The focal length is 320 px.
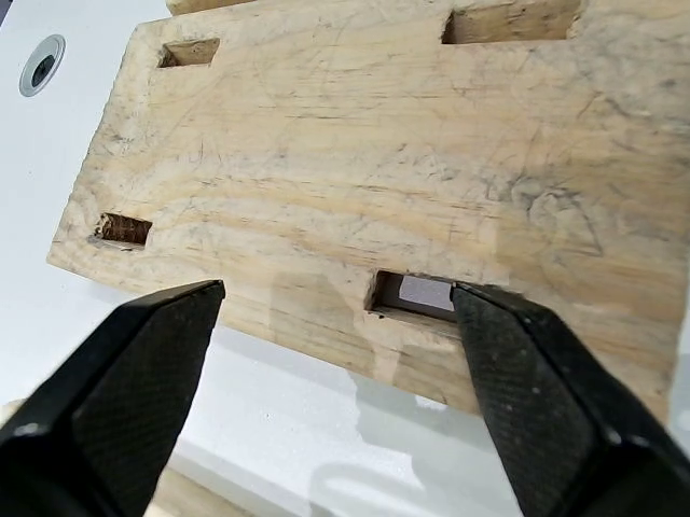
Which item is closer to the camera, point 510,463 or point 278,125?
point 510,463

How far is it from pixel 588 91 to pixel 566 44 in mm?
18

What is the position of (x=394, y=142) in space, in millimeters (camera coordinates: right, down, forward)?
(16, -45, 111)

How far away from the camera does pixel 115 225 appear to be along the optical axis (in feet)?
0.496

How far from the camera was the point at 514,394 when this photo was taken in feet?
0.215

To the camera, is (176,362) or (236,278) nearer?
(176,362)

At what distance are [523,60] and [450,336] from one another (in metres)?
0.089

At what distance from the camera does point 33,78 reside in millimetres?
266

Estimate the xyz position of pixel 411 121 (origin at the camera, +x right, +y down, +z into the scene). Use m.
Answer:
(0.022, -0.052, 0.111)

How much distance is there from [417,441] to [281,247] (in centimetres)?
8.3

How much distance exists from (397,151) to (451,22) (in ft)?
0.167

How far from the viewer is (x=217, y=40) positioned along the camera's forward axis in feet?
0.498

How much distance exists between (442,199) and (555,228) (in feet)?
0.106

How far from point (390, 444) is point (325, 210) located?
8.6cm

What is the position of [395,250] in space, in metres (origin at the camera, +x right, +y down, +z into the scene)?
(0.016, -0.008, 0.104)

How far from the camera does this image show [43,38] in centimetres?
27.7

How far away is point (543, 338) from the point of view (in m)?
0.061

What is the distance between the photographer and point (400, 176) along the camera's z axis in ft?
0.355

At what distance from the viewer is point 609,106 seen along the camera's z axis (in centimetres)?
9.2

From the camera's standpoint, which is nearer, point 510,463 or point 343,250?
point 510,463

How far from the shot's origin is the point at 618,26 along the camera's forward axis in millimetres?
94
